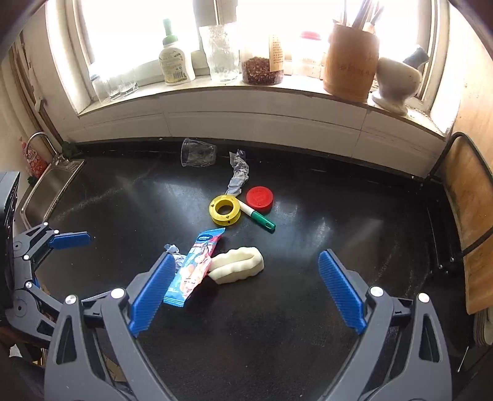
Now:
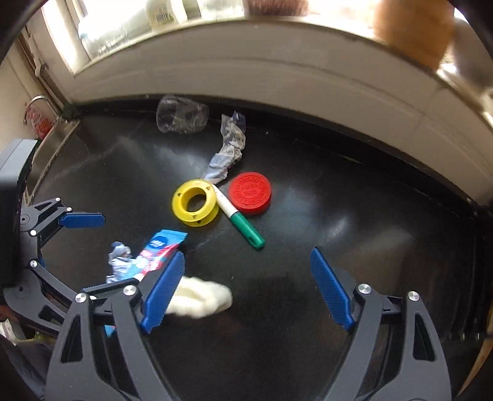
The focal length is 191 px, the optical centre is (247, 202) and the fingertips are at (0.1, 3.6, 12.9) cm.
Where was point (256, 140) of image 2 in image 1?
[254, 167]
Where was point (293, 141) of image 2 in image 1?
[278, 165]
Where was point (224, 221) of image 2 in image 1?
[246, 219]
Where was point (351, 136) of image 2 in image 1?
[316, 155]
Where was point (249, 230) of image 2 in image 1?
[264, 219]
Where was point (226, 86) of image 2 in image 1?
[229, 131]
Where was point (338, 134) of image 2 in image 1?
[307, 155]
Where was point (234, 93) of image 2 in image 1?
[234, 136]
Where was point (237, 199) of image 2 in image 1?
[253, 202]
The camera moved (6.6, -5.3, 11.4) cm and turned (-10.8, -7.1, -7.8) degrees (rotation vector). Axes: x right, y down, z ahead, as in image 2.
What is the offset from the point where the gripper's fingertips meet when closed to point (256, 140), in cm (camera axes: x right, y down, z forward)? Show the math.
In image 1: (254, 167)
Lens distortion: small
With the camera's turn undone = (254, 167) rotated by (10.8, 7.1, 7.8) degrees = (287, 130)
Disparity in x = 287 - 256 = 31 px
Pixels from centre = 287 - 247 = 40 px
Depth = (focal length * move right - pixels from centre * move ahead) / disparity = (191 * 6.6 - 40 * 11.4) / 31 = (1260.6 - 456) / 31 = 804.6 / 31 = 26.0 cm
Right of the camera ~ 1.3 cm
Down from the camera ~ -8.7 cm
From the fingertips = (right, down, depth) - fingertips = (1.3, -8.7, 26.0) - (0.1, 3.6, 12.9) = (1.2, -12.3, 13.1) cm
If I closed now, would that point be between the fingertips? no
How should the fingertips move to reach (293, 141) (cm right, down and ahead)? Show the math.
In image 1: (278, 165)
Lens distortion: small
With the camera's turn undone = (278, 165) rotated by (10.8, 7.1, 7.8) degrees = (313, 131)
Disparity in x = 313 - 293 = 20 px
Pixels from centre = 313 - 247 = 66 px
Depth = (focal length * move right - pixels from centre * move ahead) / disparity = (191 * 6.6 - 66 * 11.4) / 20 = (1260.6 - 752.4) / 20 = 508.2 / 20 = 25.4 cm
Right of the camera ~ 6.5 cm
Down from the camera ~ -8.6 cm
From the fingertips = (right, down, depth) - fingertips = (6.5, -8.6, 25.4) - (0.1, 3.6, 12.9) = (6.4, -12.2, 12.5) cm
If I closed now, would that point be between the fingertips? no
